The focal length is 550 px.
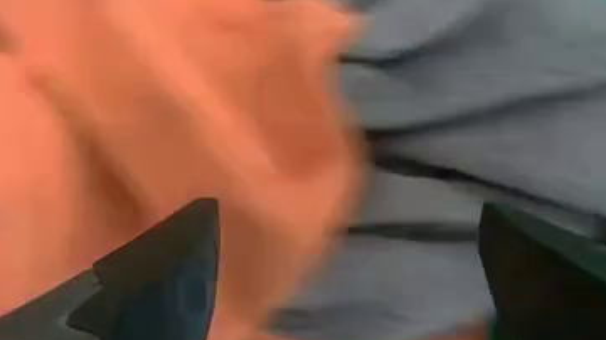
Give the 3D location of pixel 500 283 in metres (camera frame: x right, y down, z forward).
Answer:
(0.035, 0.020, 0.098)

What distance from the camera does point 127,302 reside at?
2.61 inches

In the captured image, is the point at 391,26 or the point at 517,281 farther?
the point at 391,26

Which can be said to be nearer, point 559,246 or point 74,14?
point 559,246

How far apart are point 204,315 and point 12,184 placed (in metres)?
0.077

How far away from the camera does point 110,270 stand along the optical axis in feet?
0.245

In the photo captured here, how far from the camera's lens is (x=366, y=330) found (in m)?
0.184

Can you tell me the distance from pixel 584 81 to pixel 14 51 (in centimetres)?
15.7

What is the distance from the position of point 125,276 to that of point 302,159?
0.084 m

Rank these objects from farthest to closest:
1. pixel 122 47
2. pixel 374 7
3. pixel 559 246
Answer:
pixel 374 7, pixel 122 47, pixel 559 246

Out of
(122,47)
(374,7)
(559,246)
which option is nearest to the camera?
(559,246)

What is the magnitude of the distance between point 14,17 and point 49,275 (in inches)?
2.74

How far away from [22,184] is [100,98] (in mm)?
30

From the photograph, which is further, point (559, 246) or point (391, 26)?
point (391, 26)

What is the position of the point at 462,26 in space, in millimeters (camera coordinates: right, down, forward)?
(51, -46, 173)

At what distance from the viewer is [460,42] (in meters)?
0.174

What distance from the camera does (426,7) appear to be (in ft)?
0.573

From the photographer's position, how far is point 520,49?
16.6 centimetres

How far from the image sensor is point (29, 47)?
143mm

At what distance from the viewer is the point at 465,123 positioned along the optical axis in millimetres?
165

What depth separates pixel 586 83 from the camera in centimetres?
14.9

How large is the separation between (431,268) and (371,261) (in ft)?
0.062

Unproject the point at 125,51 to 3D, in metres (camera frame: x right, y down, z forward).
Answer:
(-0.046, -0.031, 0.139)
